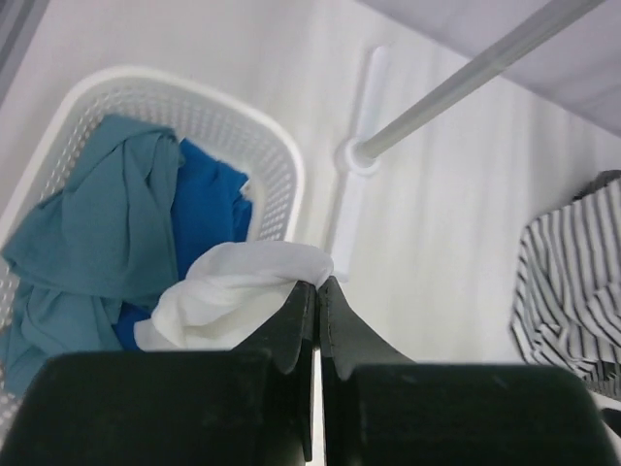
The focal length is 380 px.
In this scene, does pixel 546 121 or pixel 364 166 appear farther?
pixel 546 121

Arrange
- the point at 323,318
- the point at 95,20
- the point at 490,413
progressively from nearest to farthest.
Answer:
the point at 490,413 → the point at 323,318 → the point at 95,20

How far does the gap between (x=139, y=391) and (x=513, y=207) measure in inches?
27.68

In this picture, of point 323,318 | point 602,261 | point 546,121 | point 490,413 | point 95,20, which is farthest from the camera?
point 546,121

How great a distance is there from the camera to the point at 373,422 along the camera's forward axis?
0.031 m

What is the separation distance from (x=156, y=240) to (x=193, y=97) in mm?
151

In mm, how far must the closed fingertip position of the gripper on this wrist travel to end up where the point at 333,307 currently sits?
45

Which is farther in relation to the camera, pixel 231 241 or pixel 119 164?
pixel 231 241

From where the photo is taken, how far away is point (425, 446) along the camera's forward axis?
0.029 m

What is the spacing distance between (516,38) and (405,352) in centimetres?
38.9

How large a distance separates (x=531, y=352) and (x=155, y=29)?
2.313 ft

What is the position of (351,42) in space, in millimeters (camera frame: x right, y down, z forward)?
(55, -292, 576)

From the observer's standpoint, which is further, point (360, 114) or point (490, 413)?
point (360, 114)

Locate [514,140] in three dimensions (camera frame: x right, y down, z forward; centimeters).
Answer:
(35.4, -16.6, 66.8)

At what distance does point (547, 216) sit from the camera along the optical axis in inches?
25.15

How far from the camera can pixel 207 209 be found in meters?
0.408

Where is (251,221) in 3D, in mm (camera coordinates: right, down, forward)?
(-77, -14, 460)

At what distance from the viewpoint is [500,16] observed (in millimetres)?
587

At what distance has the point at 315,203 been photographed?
50.7 centimetres

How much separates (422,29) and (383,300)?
0.455 m

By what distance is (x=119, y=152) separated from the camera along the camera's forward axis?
359mm

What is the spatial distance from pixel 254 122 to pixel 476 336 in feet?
1.442

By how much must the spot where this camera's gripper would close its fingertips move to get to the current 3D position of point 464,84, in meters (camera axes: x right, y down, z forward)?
(0.132, -0.152, 0.188)

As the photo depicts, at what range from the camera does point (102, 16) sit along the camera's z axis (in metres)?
0.449

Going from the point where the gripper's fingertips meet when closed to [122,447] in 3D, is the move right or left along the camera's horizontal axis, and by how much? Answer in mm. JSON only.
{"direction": "left", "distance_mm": 16}

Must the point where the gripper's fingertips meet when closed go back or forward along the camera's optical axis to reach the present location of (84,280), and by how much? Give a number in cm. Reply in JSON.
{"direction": "forward", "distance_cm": 18.6}

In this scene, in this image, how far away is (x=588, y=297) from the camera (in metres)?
0.577
